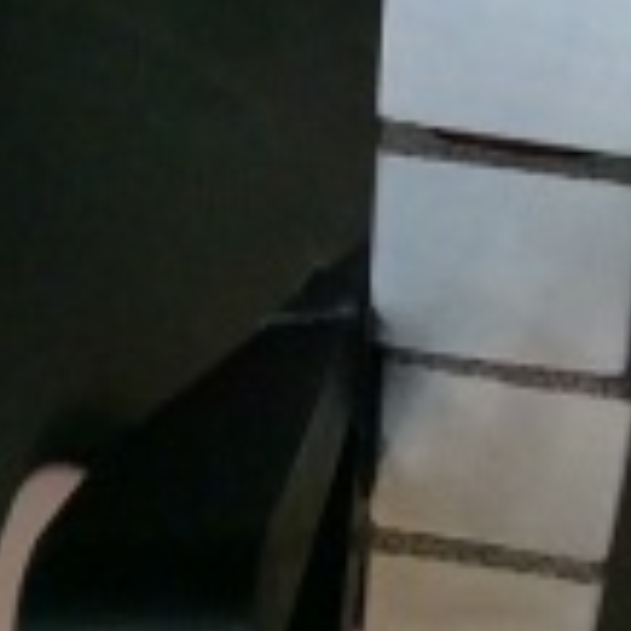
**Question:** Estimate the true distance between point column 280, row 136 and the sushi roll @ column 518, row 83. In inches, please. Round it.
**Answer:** Roughly 5 inches.

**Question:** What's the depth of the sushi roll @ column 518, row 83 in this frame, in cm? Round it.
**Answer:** The sushi roll @ column 518, row 83 sits about 11 centimeters away.

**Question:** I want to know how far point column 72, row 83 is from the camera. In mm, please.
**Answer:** About 231 millimeters from the camera.

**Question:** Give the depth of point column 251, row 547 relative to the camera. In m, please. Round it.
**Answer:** It's about 0.08 meters away.

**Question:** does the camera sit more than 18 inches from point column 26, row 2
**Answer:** no

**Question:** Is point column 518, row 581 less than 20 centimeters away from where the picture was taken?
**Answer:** yes

